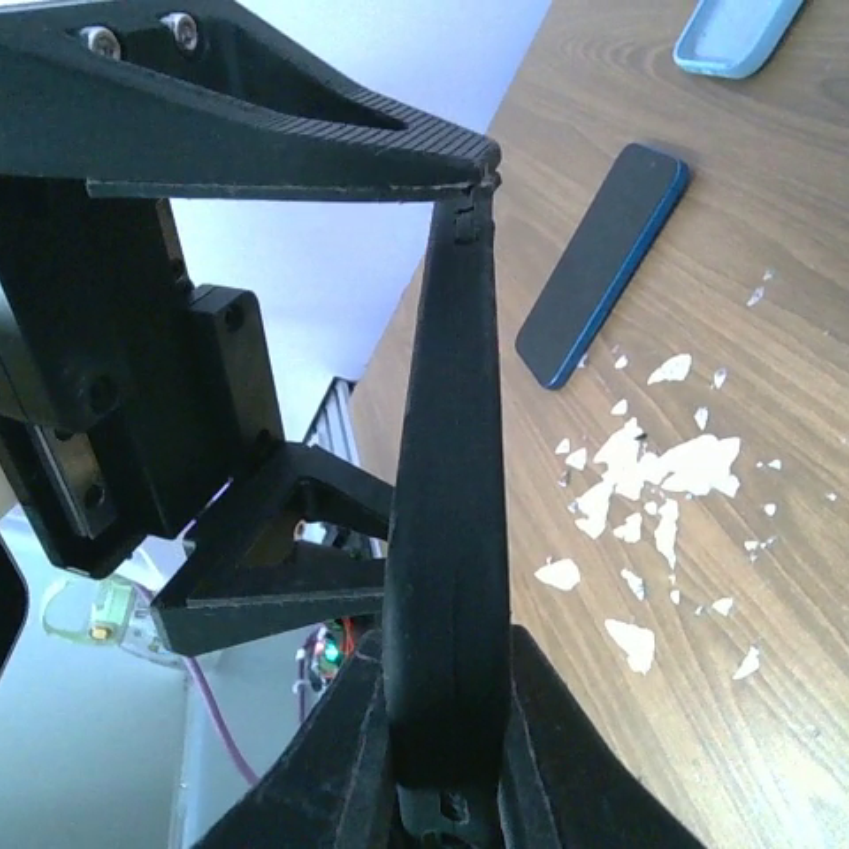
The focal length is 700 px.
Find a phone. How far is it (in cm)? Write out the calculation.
Pixel: (644, 184)
Edges: (532, 371), (662, 154)
Span in pixels = sqrt((662 - 532)**2 + (371 - 154)**2) = 253 px
Real span ~ 14.3 cm
Distance from the camera = focal length * real span / span in pixels = 700 * 14.3 / 253 = 39.6 cm
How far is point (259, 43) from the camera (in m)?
0.126
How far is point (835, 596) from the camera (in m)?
0.234
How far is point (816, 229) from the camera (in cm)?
28.7
